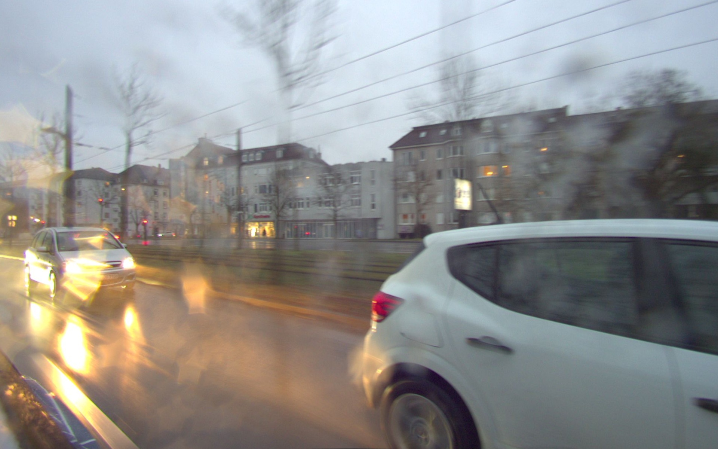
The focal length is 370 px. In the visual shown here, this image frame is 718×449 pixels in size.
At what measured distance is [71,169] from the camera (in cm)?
1849

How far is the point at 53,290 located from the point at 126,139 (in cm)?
751

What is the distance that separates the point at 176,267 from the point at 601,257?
14.7 metres

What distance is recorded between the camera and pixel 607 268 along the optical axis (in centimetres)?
166

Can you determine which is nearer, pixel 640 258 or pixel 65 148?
pixel 640 258

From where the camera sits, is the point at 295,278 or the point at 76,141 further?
the point at 76,141

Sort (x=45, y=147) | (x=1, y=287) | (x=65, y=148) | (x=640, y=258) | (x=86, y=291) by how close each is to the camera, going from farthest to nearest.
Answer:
1. (x=45, y=147)
2. (x=65, y=148)
3. (x=1, y=287)
4. (x=86, y=291)
5. (x=640, y=258)

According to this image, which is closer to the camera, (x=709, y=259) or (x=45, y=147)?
(x=709, y=259)

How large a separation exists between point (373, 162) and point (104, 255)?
153 ft

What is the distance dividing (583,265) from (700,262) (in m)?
0.41

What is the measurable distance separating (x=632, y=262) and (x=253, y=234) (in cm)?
7144

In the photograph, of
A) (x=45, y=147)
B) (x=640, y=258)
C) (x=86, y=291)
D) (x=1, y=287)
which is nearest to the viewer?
(x=640, y=258)

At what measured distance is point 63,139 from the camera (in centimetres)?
2150

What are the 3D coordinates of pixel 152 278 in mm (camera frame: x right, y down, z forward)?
(-5597, 1498, 10379)

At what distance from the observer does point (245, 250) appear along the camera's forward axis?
2556 cm

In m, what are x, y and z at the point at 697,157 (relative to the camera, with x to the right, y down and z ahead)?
(22.78, -4.23, 24.68)

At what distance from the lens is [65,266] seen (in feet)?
30.1

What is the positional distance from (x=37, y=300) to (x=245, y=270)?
5.57 metres

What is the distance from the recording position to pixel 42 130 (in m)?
17.6

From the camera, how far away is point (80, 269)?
910 centimetres

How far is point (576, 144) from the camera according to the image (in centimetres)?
2453

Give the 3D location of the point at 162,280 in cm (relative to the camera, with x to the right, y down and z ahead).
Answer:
(-506, 147, 990)

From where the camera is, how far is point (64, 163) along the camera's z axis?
18252 mm
